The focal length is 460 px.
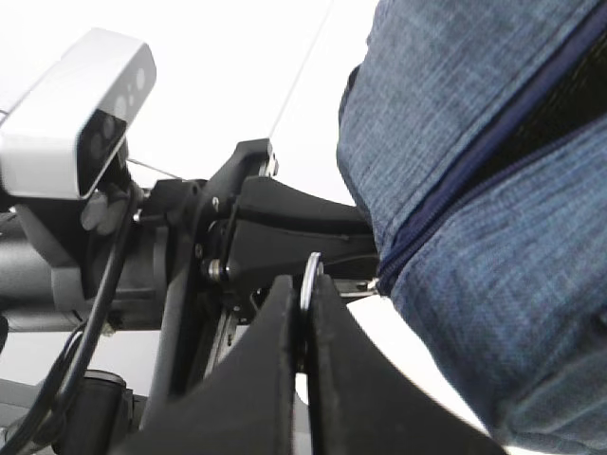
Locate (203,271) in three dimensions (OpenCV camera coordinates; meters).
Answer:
(-0.041, 0.025, 0.188)

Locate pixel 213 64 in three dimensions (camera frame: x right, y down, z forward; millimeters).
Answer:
(-145, -230, 738)

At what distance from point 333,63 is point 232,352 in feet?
2.11

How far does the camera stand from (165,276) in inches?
7.19

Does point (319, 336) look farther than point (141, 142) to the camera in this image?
No

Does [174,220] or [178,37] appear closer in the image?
[174,220]

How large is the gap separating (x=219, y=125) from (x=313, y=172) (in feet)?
0.78

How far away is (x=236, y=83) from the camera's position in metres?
0.76

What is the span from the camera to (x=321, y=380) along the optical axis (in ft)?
0.25

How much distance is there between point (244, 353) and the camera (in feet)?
0.27

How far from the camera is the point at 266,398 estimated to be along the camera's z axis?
0.07 m

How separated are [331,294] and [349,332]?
0.054 feet

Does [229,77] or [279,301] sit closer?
[279,301]

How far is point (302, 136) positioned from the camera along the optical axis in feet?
2.26

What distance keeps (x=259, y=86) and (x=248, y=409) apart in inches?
29.45

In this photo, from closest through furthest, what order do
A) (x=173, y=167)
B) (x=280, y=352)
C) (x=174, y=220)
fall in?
(x=280, y=352), (x=174, y=220), (x=173, y=167)

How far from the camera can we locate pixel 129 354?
810 mm

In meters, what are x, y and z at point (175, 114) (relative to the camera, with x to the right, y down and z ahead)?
(-0.206, -0.154, 0.744)

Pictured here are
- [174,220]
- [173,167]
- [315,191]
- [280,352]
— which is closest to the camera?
[280,352]

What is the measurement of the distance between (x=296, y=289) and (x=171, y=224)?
0.10 m

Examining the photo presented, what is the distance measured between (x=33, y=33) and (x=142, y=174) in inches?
9.58

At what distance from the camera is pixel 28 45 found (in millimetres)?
650

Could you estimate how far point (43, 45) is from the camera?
655 mm
